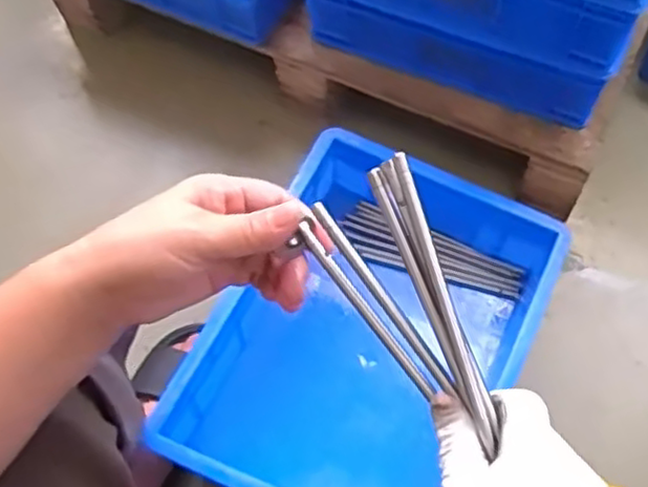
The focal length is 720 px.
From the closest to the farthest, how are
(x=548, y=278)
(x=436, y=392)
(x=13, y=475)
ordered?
(x=436, y=392), (x=13, y=475), (x=548, y=278)

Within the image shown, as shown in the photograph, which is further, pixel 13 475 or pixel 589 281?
pixel 589 281

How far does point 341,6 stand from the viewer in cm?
97.1

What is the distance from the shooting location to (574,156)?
0.933 metres

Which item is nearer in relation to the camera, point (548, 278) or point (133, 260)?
point (133, 260)

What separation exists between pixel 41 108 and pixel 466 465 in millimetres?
1054

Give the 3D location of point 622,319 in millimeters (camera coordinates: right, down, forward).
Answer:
(422, 107, 981)

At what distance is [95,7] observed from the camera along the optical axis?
4.013 feet

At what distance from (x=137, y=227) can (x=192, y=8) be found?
74.7 cm

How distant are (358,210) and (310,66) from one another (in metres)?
0.235

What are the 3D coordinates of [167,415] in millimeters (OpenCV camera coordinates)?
(-149, 165, 692)

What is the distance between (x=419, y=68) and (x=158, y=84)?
20.00 inches

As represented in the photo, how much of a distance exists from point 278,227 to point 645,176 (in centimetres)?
89.0

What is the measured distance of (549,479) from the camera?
0.348 metres

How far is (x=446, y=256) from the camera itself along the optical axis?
89.4 cm

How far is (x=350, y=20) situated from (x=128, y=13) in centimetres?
42.3

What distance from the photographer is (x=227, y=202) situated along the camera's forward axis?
0.420 m

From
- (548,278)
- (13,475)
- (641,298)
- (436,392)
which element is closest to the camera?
(436,392)

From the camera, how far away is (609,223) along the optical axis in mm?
1057

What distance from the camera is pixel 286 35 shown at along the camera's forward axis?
1068mm

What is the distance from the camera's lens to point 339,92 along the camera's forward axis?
1.086 metres

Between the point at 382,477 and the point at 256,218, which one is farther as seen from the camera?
the point at 382,477

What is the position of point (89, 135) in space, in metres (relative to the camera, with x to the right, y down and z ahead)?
(-0.373, -0.169, 1.221)
